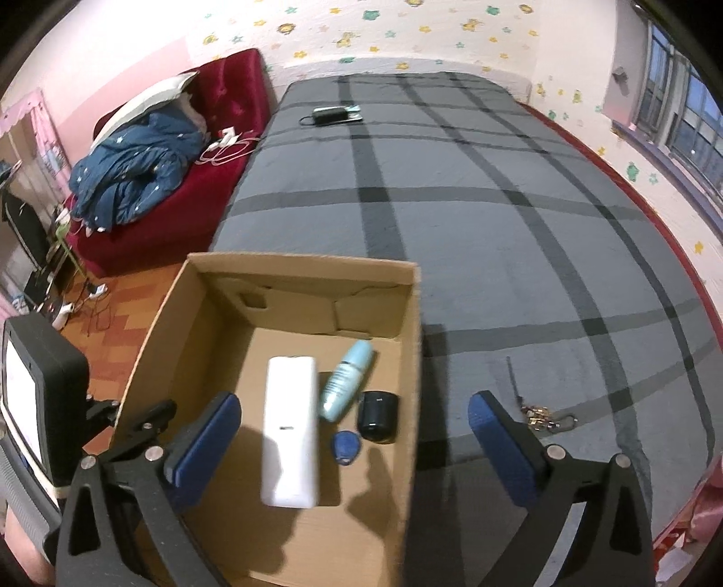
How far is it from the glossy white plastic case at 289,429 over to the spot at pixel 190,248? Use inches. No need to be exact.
Roughly 50 in.

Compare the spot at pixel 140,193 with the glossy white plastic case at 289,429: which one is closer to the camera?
The glossy white plastic case at 289,429.

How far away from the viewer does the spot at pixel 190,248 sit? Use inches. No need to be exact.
Roughly 45 in.

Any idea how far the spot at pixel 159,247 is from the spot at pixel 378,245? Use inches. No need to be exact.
Roughly 49 in.

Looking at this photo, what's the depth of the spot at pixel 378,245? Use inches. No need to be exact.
Roughly 15 in.

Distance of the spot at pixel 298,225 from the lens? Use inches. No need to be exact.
Roughly 17 in.

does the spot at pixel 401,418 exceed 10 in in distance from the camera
No.

